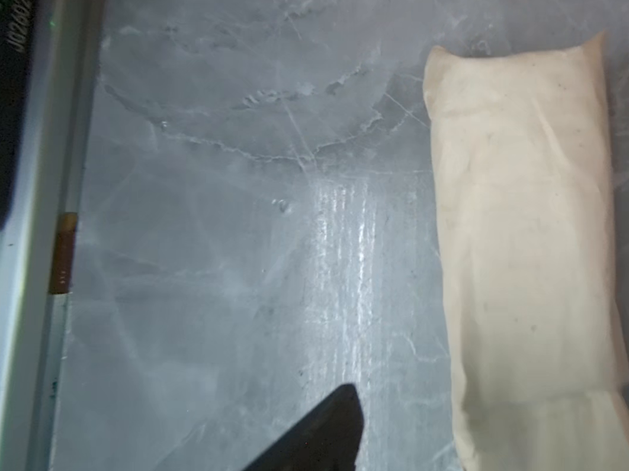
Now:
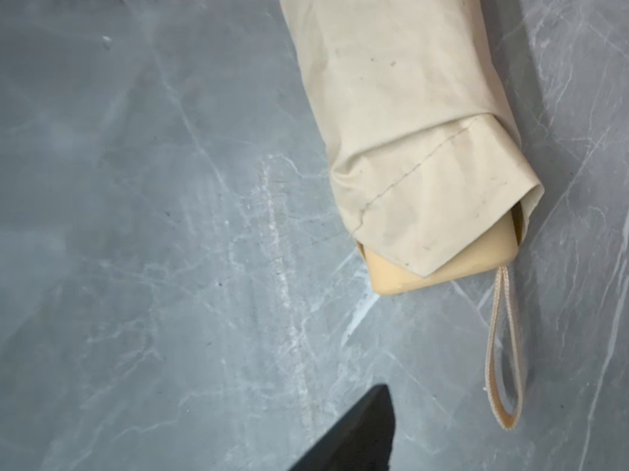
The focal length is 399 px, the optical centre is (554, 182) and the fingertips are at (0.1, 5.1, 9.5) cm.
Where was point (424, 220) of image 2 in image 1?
out of view
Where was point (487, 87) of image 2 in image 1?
[615, 360]
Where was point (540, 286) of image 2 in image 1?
out of view
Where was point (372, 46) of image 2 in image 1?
[518, 306]
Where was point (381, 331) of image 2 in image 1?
out of view
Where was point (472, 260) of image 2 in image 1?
out of view
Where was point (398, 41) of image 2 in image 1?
[542, 307]
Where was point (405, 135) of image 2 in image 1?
[533, 400]
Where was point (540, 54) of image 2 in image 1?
out of view
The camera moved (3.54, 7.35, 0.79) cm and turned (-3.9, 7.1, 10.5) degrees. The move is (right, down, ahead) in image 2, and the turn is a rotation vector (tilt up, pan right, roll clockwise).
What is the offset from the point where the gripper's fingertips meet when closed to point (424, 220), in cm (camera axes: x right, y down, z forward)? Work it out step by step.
Same point in image 1: out of view, so can't triangulate
Depth by eye ≈ 12.8 cm
Right of the camera = (x − centre x) × depth / focal length = (424 − 554) × 12.8 / 399 = -4.2 cm
Down from the camera = (y − centre y) × depth / focal length = (220 − 182) × 12.8 / 399 = 1.2 cm
From the fingertips = (right, down, depth) − fingertips = (-4.2, 1.2, 12.8) − (0.1, 5.1, 9.5) = (-4.3, -3.9, 3.3) cm
Between the fingers? no
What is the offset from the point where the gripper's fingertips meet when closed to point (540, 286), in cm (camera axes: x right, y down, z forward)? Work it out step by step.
Same point in image 1: out of view, so can't triangulate
Depth by eye ≈ 17.0 cm
Right of the camera ≈ -0.6 cm
Down from the camera ≈ 4.1 cm
From the fingertips = (right, down, depth) − fingertips = (-0.6, 4.1, 17.0) − (0.1, 5.1, 9.5) = (-0.7, -1.0, 7.5) cm
Between the fingers? no
